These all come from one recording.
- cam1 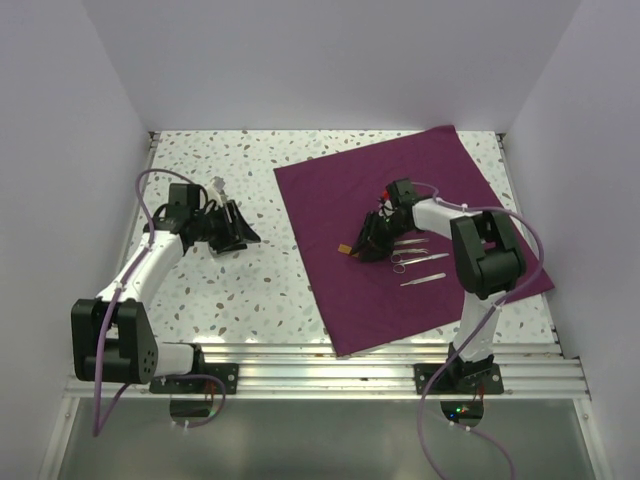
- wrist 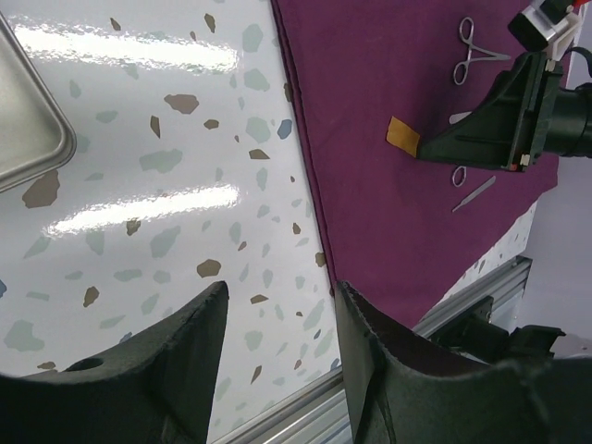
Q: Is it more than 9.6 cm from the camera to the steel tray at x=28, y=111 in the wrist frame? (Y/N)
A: Y
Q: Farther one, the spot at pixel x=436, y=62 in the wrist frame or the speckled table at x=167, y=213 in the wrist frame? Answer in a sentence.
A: The spot at pixel x=436, y=62 in the wrist frame is deeper.
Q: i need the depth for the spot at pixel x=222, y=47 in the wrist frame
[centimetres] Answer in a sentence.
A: It's roughly 22.3 cm from the lens.
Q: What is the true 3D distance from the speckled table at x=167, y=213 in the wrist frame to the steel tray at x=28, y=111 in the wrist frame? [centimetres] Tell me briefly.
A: Roughly 8.8 cm in a straight line.
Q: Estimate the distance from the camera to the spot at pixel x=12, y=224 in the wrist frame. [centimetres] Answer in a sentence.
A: The camera is 17.9 cm from the spot at pixel x=12, y=224 in the wrist frame.
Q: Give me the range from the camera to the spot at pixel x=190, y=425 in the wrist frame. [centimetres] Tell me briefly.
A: Roughly 9.1 cm.
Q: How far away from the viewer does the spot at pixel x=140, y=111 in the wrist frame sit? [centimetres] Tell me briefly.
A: Estimated at 20.3 cm.
